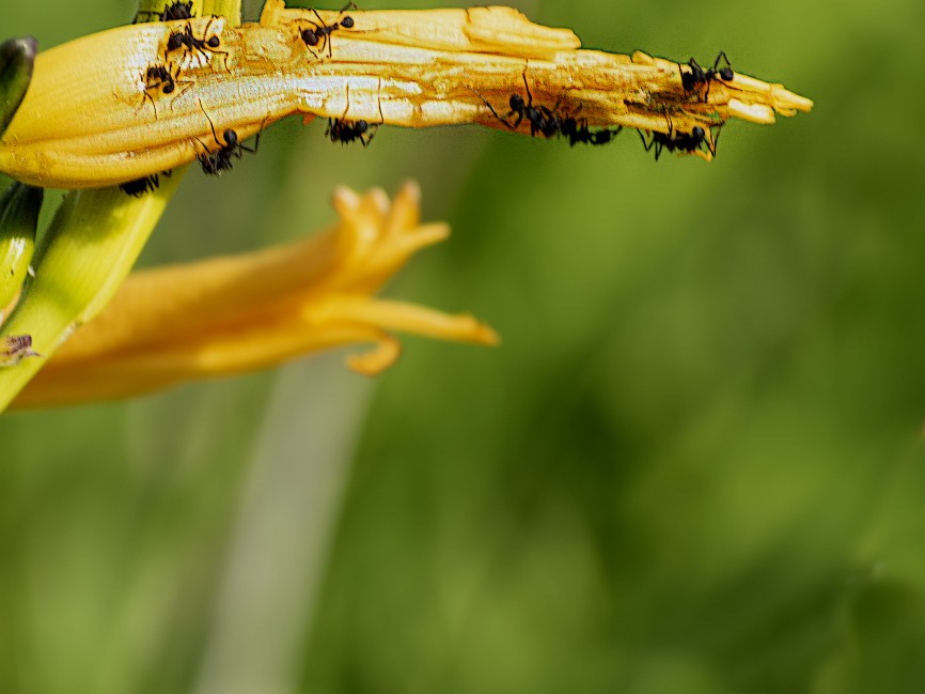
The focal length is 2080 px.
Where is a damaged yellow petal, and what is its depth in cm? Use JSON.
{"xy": [343, 78], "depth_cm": 18.3}
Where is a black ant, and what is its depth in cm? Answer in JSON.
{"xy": [679, 140], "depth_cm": 18.7}
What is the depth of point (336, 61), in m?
0.18
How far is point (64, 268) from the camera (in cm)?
18.6
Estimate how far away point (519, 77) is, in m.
0.18
